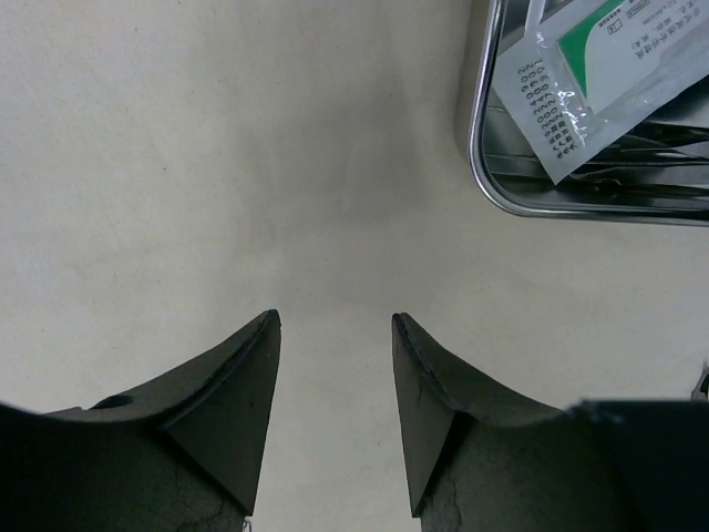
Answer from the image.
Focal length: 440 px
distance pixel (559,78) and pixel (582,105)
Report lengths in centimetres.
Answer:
1.6
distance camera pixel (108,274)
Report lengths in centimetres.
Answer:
20.8
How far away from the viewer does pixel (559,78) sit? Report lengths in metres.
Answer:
0.179
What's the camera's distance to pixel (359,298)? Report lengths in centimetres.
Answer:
22.4
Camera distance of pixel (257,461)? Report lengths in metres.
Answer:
0.117
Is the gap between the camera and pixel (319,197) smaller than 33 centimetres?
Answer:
yep
